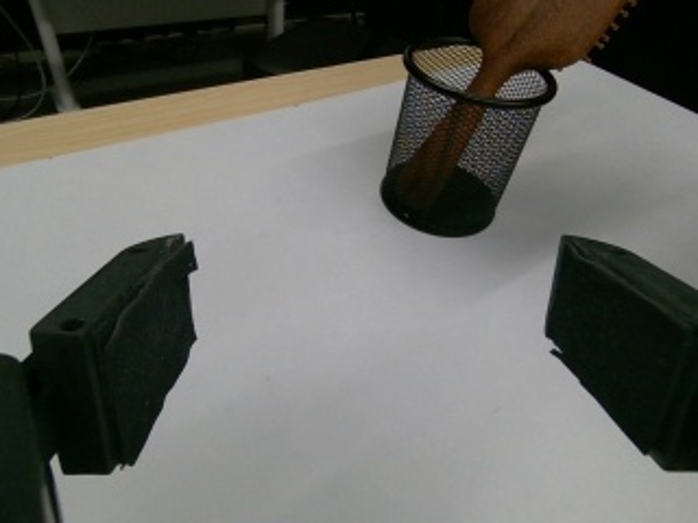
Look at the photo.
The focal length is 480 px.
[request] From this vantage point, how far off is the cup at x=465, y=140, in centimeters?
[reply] It's about 26.8cm away.
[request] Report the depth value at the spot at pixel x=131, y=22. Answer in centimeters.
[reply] Estimated at 142.7cm.
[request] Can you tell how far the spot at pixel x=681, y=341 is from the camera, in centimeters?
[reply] 7.2cm, roughly.
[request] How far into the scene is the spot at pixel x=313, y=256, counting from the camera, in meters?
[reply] Roughly 0.288m from the viewpoint.
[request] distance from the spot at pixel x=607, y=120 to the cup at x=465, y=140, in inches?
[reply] roughly 11.5in
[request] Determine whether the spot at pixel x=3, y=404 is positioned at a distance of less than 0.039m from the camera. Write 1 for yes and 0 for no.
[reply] 0
